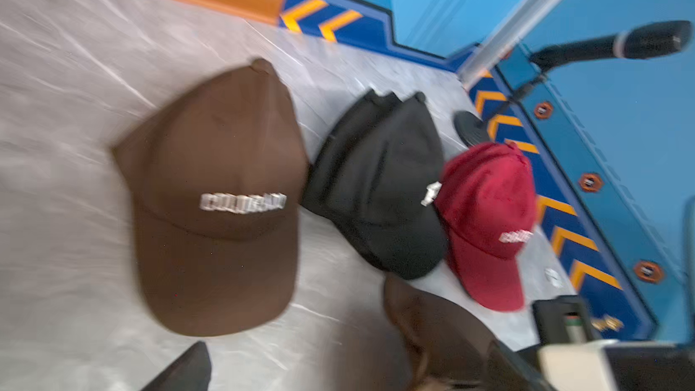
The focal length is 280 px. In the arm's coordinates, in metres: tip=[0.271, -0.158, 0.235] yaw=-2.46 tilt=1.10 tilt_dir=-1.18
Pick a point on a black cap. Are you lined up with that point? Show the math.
Black cap: pixel (377, 195)
Where the gripper would land if lowered straight down: (232, 374)
Error right in the picture ≈ 0.120 m
Error up in the picture ≈ 0.178 m
Picture right, in the arm's axes = (cos(yaw), sin(yaw)) = (cos(-2.46), sin(-2.46)) = (-0.777, -0.630)
Picture up, in the arm's axes = (-sin(yaw), cos(yaw)) = (0.630, -0.777)
Move = error right × picture right + error up × picture up = 0.120 × (-0.777, -0.630) + 0.178 × (0.630, -0.777) = (0.019, -0.214) m
Target = tip + move = (0.271, -0.158) + (0.019, -0.214) = (0.290, -0.372) m
Distance to move = √(0.019² + (-0.214)²) = 0.215 m
Lined up (within 0.02 m)? 0.215 ≥ 0.02, so no
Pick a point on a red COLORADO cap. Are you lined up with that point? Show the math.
Red COLORADO cap: pixel (486, 198)
Where the gripper would land if lowered straight down: (232, 374)
Error right in the picture ≈ 0.299 m
Error up in the picture ≈ 0.211 m
Picture right, in the arm's axes = (cos(yaw), sin(yaw)) = (cos(-2.46), sin(-2.46)) = (-0.777, -0.630)
Picture up, in the arm's axes = (-sin(yaw), cos(yaw)) = (0.630, -0.777)
Move = error right × picture right + error up × picture up = 0.299 × (-0.777, -0.630) + 0.211 × (0.630, -0.777) = (-0.099, -0.352) m
Target = tip + move = (0.271, -0.158) + (-0.099, -0.352) = (0.172, -0.510) m
Distance to move = √((-0.099)² + (-0.352)²) = 0.366 m
Lined up (within 0.02 m)? 0.366 ≥ 0.02, so no
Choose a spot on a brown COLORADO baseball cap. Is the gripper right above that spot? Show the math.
Brown COLORADO baseball cap: pixel (212, 163)
Where the gripper would land if lowered straight down: (232, 374)
Error right in the picture ≈ -0.062 m
Error up in the picture ≈ 0.142 m
Picture right, in the arm's axes = (cos(yaw), sin(yaw)) = (cos(-2.46), sin(-2.46)) = (-0.777, -0.630)
Picture up, in the arm's axes = (-sin(yaw), cos(yaw)) = (0.630, -0.777)
Move = error right × picture right + error up × picture up = -0.062 × (-0.777, -0.630) + 0.142 × (0.630, -0.777) = (0.138, -0.071) m
Target = tip + move = (0.271, -0.158) + (0.138, -0.071) = (0.409, -0.229) m
Distance to move = √(0.138² + (-0.071)²) = 0.155 m
Lined up (within 0.02 m)? 0.155 ≥ 0.02, so no
